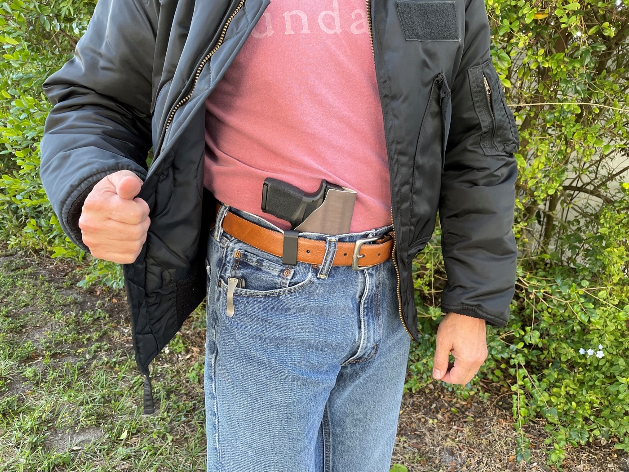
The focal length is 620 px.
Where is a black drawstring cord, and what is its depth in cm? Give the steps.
Pixel: (148, 396)
Opposite edges: (146, 369), (149, 414)
Apparent size = sqrt((149 - 146)^2 + (414 - 369)^2) = 45 px
Real size: about 8.2 cm
Depth = focal length * real size / apparent size = 620 * 8.2 / 45 = 113.0 cm
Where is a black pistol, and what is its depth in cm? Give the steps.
Pixel: (292, 200)
Opposite edges: (262, 201), (342, 189)
Apparent size = sqrt((342 - 262)^2 + (201 - 189)^2) = 81 px
Real size: about 12.5 cm
Depth = focal length * real size / apparent size = 620 * 12.5 / 81 = 95.7 cm
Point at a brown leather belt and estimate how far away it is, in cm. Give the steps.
Pixel: (311, 247)
Opposite edges: (224, 230), (390, 256)
Apparent size = sqrt((390 - 224)^2 + (256 - 230)^2) = 168 px
Real size: about 27.1 cm
Depth = focal length * real size / apparent size = 620 * 27.1 / 168 = 100.0 cm
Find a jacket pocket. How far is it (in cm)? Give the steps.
Pixel: (430, 162)
Opposite edges: (418, 249), (441, 73)
Apparent size = sqrt((441 - 418)^2 + (249 - 73)^2) = 177 px
Real size: about 29.2 cm
Depth = focal length * real size / apparent size = 620 * 29.2 / 177 = 102.3 cm
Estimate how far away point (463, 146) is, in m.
1.08
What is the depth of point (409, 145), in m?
1.00
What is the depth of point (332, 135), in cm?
97.6
